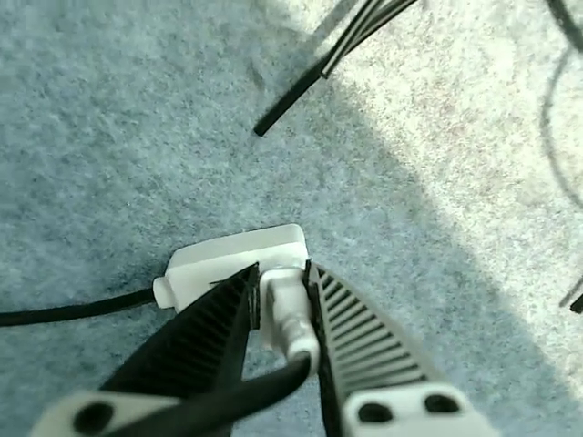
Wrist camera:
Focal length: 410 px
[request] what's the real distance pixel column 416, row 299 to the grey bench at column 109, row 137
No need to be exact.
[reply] 14 centimeters
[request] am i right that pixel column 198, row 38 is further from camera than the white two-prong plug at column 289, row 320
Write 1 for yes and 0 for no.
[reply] 1
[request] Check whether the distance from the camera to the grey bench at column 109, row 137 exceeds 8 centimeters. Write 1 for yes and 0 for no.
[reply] 1
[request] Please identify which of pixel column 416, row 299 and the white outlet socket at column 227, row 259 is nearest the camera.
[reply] the white outlet socket at column 227, row 259
